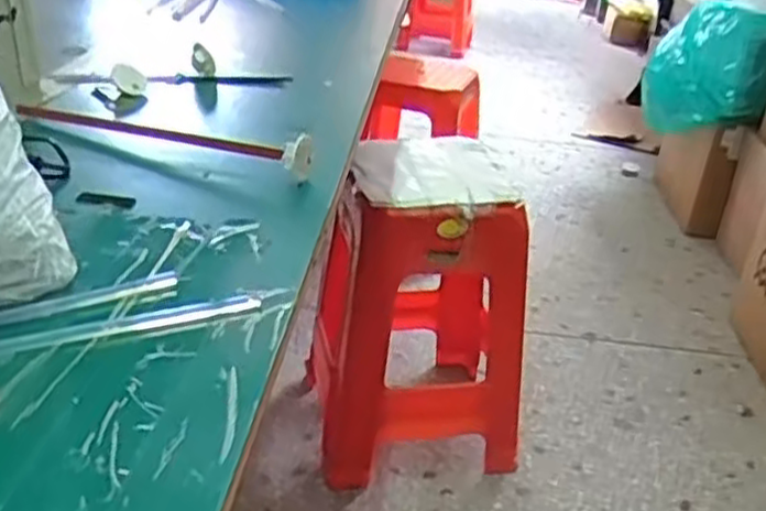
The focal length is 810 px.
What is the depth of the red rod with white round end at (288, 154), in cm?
71.9
